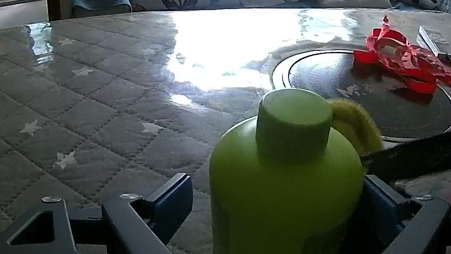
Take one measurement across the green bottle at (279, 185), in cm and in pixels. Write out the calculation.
True size: about 5.2 cm
Edges: (210, 157), (351, 214)
Size in the image = sqrt((351 - 210)^2 + (214 - 157)^2) = 152 px
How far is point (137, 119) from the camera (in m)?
0.308
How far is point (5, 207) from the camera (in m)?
0.189
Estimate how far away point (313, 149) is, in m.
0.110
